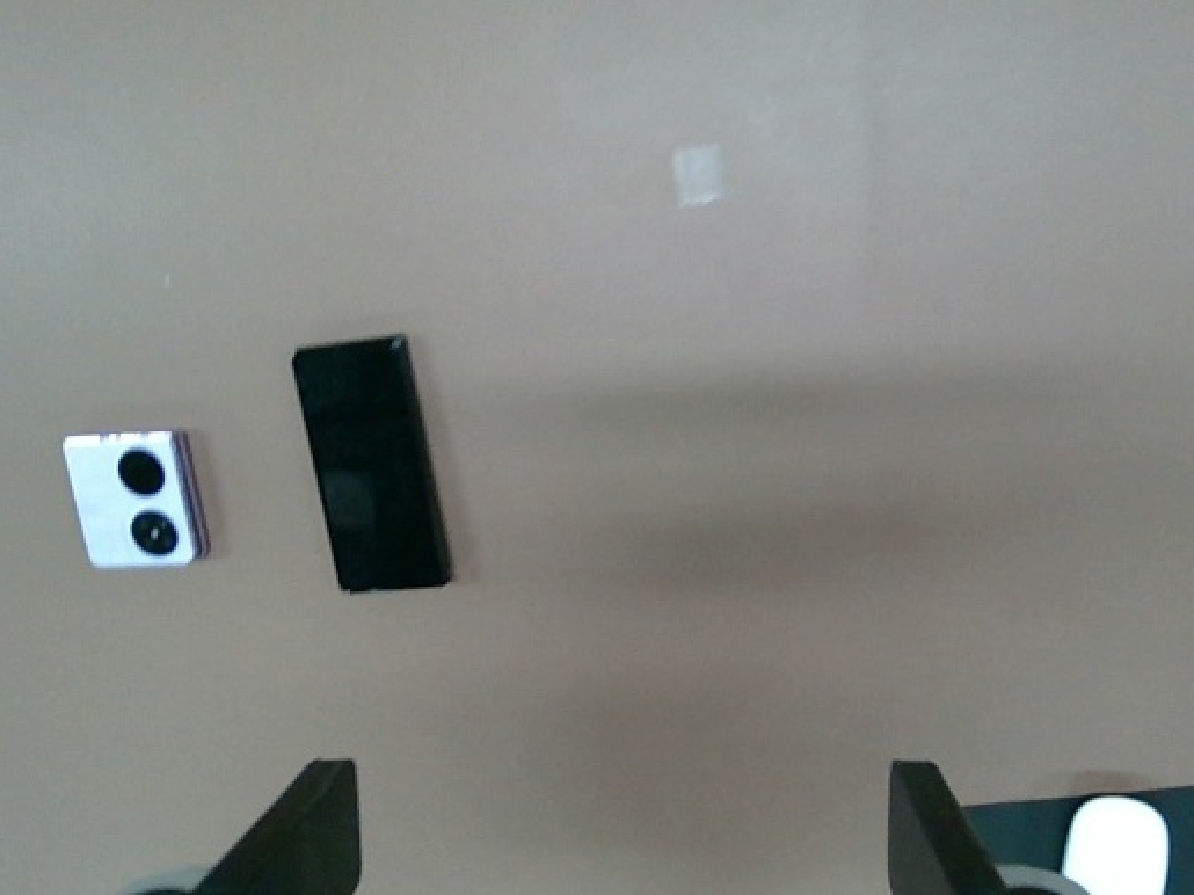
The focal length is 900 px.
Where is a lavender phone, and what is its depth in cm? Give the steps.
Position in the image: (130, 499)
Edge pixels: (122, 434), (146, 566)
Size in the image = √((146 - 122)² + (566 - 434)²) = 134 px
Real size ≈ 8.6 cm
Depth = focal length × real size / size in the image = 900 × 8.6 / 134 = 57.8 cm
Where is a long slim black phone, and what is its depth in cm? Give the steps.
Position in the image: (372, 460)
Edge pixels: (348, 342), (397, 590)
Size in the image = √((397 - 348)² + (590 - 342)²) = 253 px
Real size ≈ 15.6 cm
Depth = focal length × real size / size in the image = 900 × 15.6 / 253 = 55.5 cm
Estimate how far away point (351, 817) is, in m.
0.148
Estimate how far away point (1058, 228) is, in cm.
48.0
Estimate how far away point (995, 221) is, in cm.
48.3
